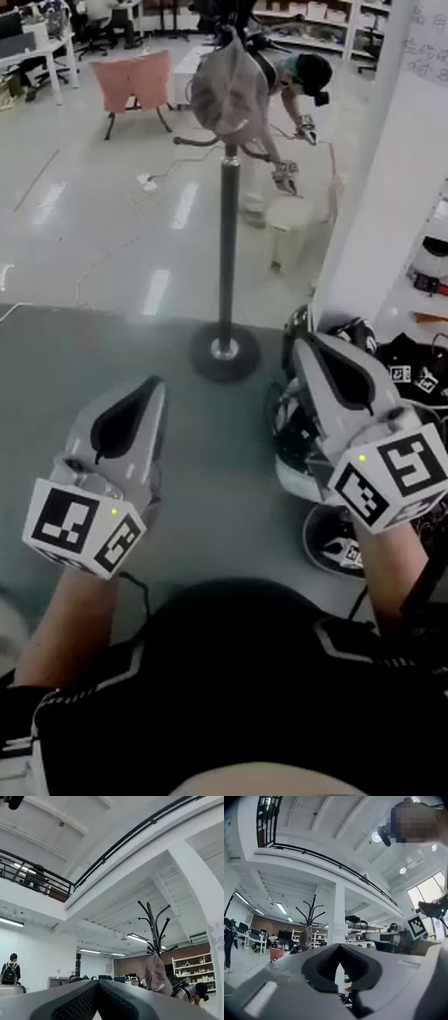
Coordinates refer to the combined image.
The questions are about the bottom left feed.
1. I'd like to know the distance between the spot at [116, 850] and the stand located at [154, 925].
1.92 meters
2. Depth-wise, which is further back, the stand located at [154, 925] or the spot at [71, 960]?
the spot at [71, 960]
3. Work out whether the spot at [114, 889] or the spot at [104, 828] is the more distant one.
the spot at [104, 828]
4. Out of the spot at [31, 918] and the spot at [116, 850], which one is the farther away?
the spot at [31, 918]
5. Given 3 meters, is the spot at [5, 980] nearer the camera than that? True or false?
true
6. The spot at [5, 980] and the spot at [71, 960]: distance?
2.12 meters
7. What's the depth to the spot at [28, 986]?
1.88 meters
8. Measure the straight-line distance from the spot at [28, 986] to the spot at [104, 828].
5.23 meters
